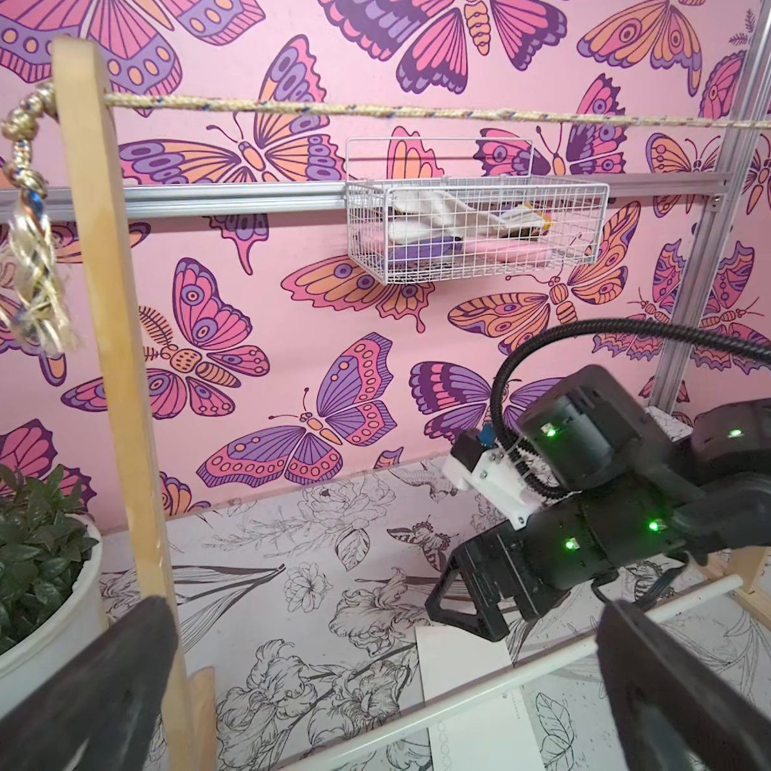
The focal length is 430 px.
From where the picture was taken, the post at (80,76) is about 132 millimetres away.
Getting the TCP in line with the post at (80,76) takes 94 millimetres left and 106 millimetres up.
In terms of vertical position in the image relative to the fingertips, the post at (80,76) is further up.
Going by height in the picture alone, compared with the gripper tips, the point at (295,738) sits lower.
